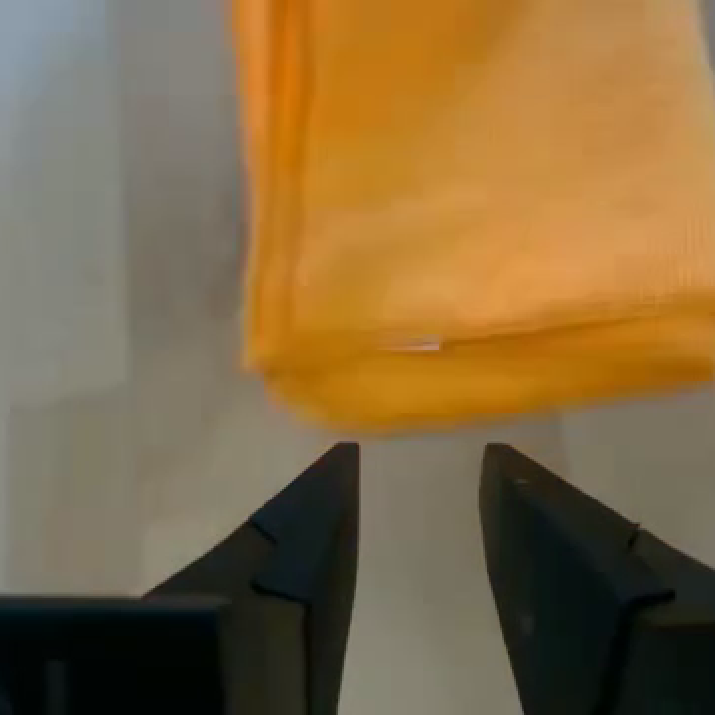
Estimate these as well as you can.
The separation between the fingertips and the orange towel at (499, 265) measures 10.3 centimeters.
